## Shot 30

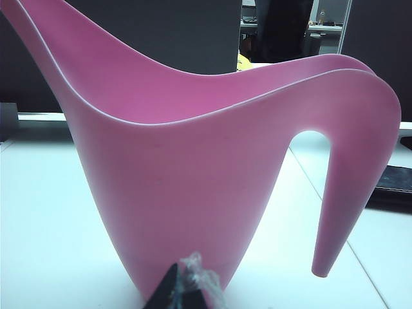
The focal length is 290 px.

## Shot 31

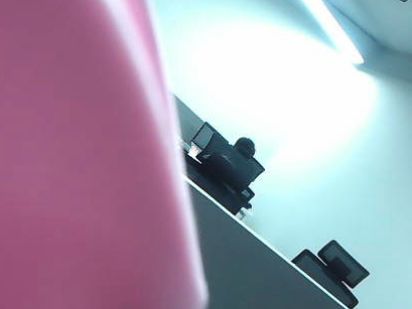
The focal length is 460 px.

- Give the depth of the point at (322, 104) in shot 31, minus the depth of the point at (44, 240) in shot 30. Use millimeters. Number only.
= 4536
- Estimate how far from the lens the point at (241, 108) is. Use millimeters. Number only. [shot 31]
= 4859
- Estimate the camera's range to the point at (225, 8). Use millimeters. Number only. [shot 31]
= 4556
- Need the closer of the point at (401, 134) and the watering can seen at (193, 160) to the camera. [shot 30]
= watering can seen at (193, 160)
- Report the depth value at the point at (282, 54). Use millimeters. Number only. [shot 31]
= 4811
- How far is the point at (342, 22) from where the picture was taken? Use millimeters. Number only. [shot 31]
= 4658
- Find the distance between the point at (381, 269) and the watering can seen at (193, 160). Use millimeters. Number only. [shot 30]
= 265
